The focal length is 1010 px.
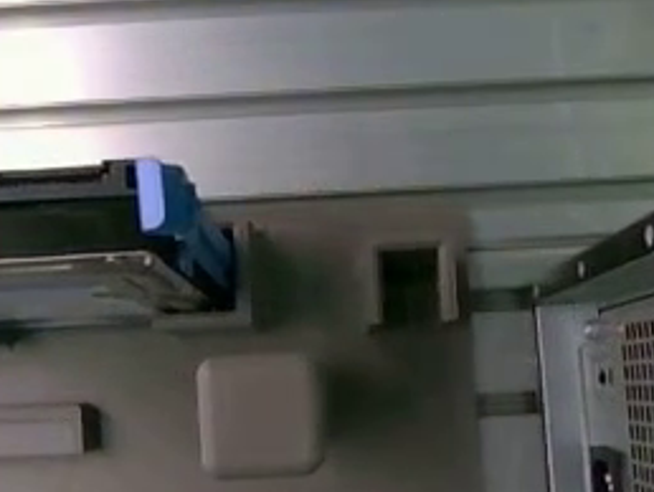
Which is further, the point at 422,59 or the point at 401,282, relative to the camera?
the point at 422,59

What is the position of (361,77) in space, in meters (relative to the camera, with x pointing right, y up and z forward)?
(0.013, 0.064, 0.393)

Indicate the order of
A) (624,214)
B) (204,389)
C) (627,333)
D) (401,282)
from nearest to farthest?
(204,389) < (627,333) < (401,282) < (624,214)

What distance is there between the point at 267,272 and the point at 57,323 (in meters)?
0.078

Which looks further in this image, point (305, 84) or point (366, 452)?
point (305, 84)

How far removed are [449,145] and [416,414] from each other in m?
0.103

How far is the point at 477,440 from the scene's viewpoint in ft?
1.217

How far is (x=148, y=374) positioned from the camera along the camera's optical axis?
0.369 metres

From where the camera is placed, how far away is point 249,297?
1.109 ft

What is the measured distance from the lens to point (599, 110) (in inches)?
15.34

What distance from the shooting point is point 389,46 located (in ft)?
1.293

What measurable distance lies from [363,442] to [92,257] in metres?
0.168

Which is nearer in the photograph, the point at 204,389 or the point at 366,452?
the point at 204,389

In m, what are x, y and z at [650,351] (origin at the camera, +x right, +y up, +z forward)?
(0.093, -0.030, 0.283)

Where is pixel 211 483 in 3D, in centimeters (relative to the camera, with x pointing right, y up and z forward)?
(-4.2, -8.7, 36.4)

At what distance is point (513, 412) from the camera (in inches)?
14.69

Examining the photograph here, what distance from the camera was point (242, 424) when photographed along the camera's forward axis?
0.232m

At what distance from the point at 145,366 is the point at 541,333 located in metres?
0.147

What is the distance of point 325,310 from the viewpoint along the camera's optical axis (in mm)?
373

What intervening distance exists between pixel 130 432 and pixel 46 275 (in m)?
0.134

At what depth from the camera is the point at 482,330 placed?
1.240 feet

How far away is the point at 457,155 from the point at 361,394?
0.098 meters

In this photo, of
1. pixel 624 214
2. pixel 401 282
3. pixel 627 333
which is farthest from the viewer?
pixel 624 214
